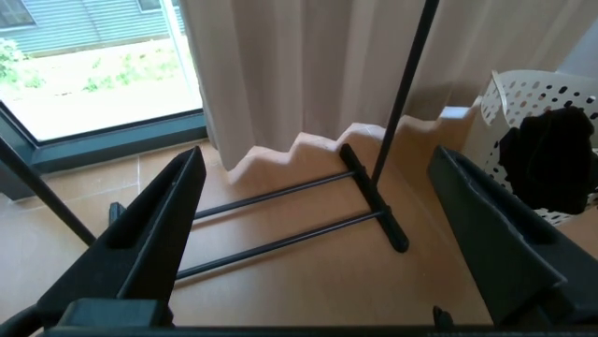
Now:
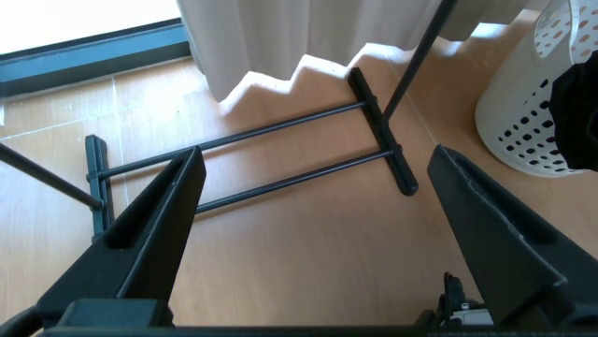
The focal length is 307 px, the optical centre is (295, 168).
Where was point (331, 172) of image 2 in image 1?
[328, 232]
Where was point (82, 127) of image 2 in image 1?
[108, 197]
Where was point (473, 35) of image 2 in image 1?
[441, 115]
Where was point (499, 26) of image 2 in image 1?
[462, 109]
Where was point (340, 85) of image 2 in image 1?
[332, 158]
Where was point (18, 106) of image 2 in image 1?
[55, 181]
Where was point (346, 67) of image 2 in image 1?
[336, 142]
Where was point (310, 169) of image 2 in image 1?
[309, 230]
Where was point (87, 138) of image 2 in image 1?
[111, 204]
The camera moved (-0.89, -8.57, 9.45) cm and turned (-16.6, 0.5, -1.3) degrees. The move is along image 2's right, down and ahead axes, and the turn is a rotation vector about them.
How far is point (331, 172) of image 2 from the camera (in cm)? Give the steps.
In image 1: (328, 232)
Lens distortion: small
Without the rotation = (328, 232) rotated by (16.6, -0.5, 1.3) degrees = (324, 143)
Shift in y = 143 - 172 = -29 px
Pixels from centre = 143 - 168 = -25 px
Depth = (focal length × move down - pixels from centre × move ahead) / shift = (307 × (-8.57) - (-25) × 9.45) / (-29) = (-2630.99 - (-236.25)) / (-29) = -2394.74 / (-29) = 82.6 cm
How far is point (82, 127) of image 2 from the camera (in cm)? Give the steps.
In image 1: (108, 197)
Lens distortion: small
Without the rotation = (108, 197) rotated by (16.6, -0.5, 1.3) degrees = (101, 103)
Shift in y = 103 - 127 = -24 px
Pixels from centre = 103 - 168 = -65 px
Depth = (focal length × move down - pixels from centre × move ahead) / shift = (307 × (-8.57) - (-65) × 9.45) / (-24) = (-2630.99 - (-614.25)) / (-24) = -2016.74 / (-24) = 84.0 cm
